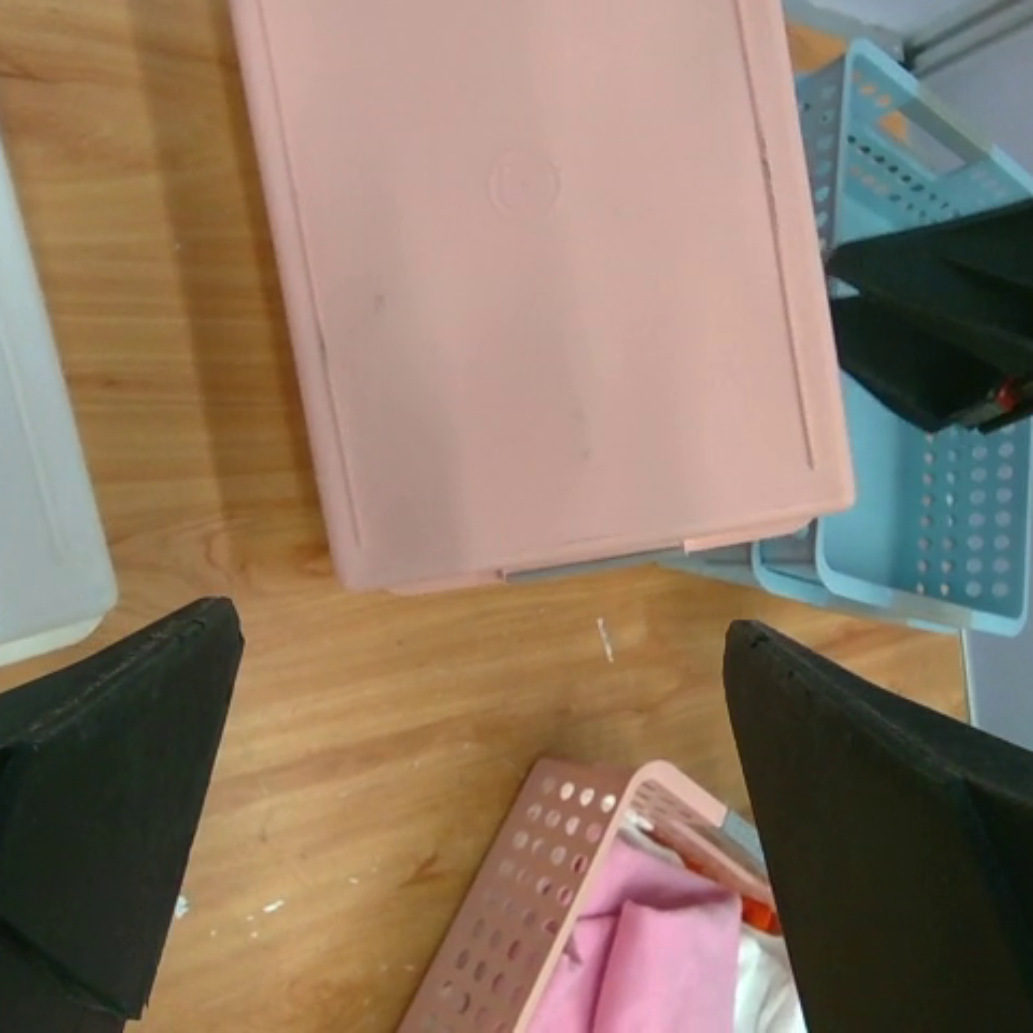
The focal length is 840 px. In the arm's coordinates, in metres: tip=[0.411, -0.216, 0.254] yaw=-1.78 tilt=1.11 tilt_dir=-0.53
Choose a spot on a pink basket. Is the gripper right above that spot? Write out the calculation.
Pink basket: pixel (489, 973)
Where the gripper would land: (171, 631)
Offset right in the picture ≈ 0.136 m
Offset up in the picture ≈ -0.145 m
Picture right, in the arm's axes = (cos(yaw), sin(yaw)) = (cos(-1.78), sin(-1.78)) = (-0.208, -0.978)
Picture up, in the arm's axes = (-sin(yaw), cos(yaw)) = (0.978, -0.208)
Move = offset right × picture right + offset up × picture up = 0.136 × (-0.208, -0.978) + (-0.145) × (0.978, -0.208) = (-0.170, -0.103) m
New position = tip + move = (0.411, -0.216) + (-0.170, -0.103) = (0.241, -0.319) m
Distance to move = √((-0.170)² + (-0.103)²) = 0.199 m
Lined up (within 0.02 m)? 0.199 ≥ 0.02, so no
